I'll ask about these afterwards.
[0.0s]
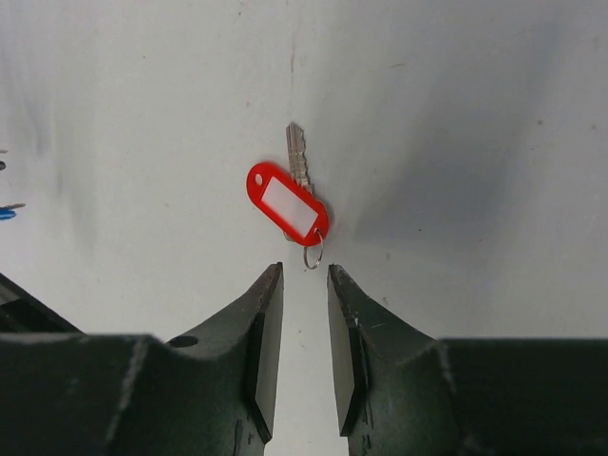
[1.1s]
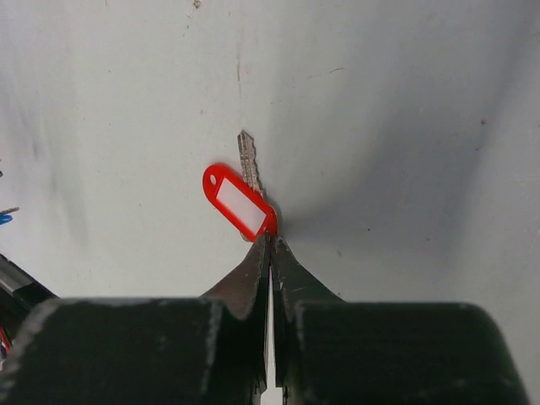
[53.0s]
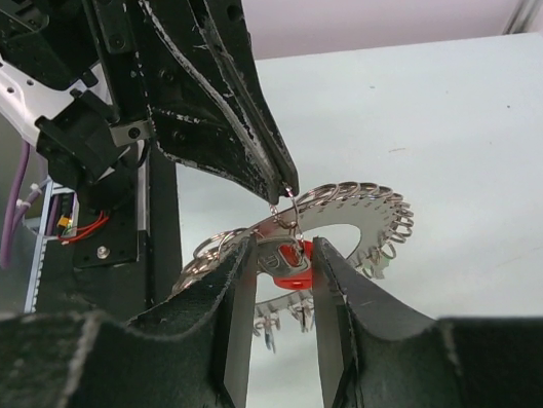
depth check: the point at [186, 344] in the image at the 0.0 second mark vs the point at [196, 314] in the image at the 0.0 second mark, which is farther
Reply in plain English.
Looking at the point at [186, 344] in the image at the 0.0 second mark and the point at [196, 314] in the image at the 0.0 second mark, the one further back is the point at [196, 314] in the image at the 0.0 second mark.

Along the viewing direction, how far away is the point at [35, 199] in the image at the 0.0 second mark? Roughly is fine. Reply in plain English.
The range from the camera to the point at [35, 199] in the image at the 0.0 second mark is 0.29 metres.

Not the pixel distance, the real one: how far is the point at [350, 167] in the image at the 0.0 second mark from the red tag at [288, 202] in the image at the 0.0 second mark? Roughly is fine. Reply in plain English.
Measured in 3D, the distance from the point at [350, 167] in the image at the 0.0 second mark to the red tag at [288, 202] in the image at the 0.0 second mark is 0.03 metres.

